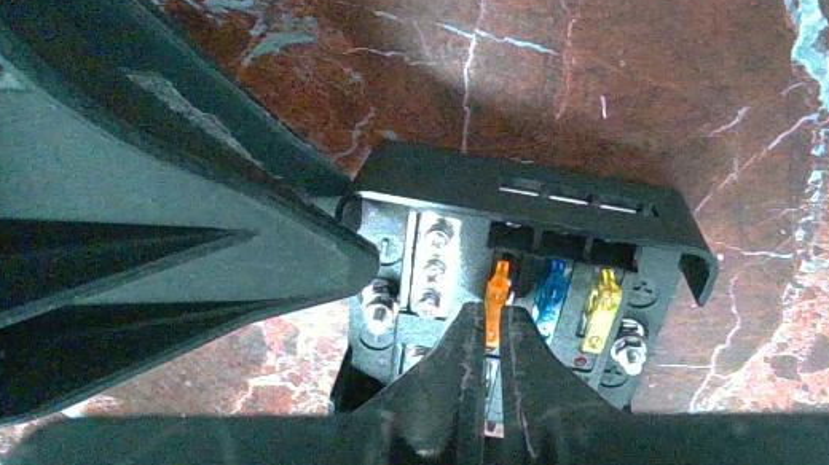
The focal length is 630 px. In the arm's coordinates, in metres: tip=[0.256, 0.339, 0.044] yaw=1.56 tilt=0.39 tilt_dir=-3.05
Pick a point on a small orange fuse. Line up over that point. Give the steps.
Small orange fuse: at (498, 290)
Spot straight below the gripper: (476, 314)
Error right in the image ≈ 0.005 m
Error up in the image ≈ 0.005 m
Image right, in the arm's axes = (cos(yaw), sin(yaw)) = (cos(1.56), sin(1.56)) = (0.011, 1.000)
Image up, in the arm's axes = (-sin(yaw), cos(yaw)) = (-1.000, 0.011)
Move = error right * image right + error up * image up = 0.005 * (0.011, 1.000) + 0.005 * (-1.000, 0.011) = (-0.005, 0.005) m
Goal = tip + move = (0.256, 0.339) + (-0.005, 0.005) = (0.251, 0.344) m
Distance to move = sqrt((-0.005)^2 + 0.005^2) = 0.007 m
Already lined up (within 0.02 m)? 0.007 < 0.02, so yes
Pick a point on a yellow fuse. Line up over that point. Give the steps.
Yellow fuse: at (608, 296)
Spot straight below the gripper: (476, 314)
Error right in the image ≈ 0.031 m
Error up in the image ≈ 0.004 m
Image right, in the arm's axes = (cos(yaw), sin(yaw)) = (cos(1.56), sin(1.56)) = (0.011, 1.000)
Image up, in the arm's axes = (-sin(yaw), cos(yaw)) = (-1.000, 0.011)
Move = error right * image right + error up * image up = 0.031 * (0.011, 1.000) + 0.004 * (-1.000, 0.011) = (-0.004, 0.031) m
Goal = tip + move = (0.256, 0.339) + (-0.004, 0.031) = (0.252, 0.370) m
Distance to move = sqrt((-0.004)^2 + 0.031^2) = 0.031 m
Already lined up (within 0.02 m)? 0.031 >= 0.02, so no
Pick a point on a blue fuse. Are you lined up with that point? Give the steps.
Blue fuse: at (550, 293)
Spot straight below the gripper: (476, 314)
Error right in the image ≈ 0.017 m
Error up in the image ≈ 0.003 m
Image right, in the arm's axes = (cos(yaw), sin(yaw)) = (cos(1.56), sin(1.56)) = (0.011, 1.000)
Image up, in the arm's axes = (-sin(yaw), cos(yaw)) = (-1.000, 0.011)
Move = error right * image right + error up * image up = 0.017 * (0.011, 1.000) + 0.003 * (-1.000, 0.011) = (-0.003, 0.017) m
Goal = tip + move = (0.256, 0.339) + (-0.003, 0.017) = (0.253, 0.356) m
Distance to move = sqrt((-0.003)^2 + 0.017^2) = 0.017 m
Lined up (within 0.02 m)? 0.017 < 0.02, so yes
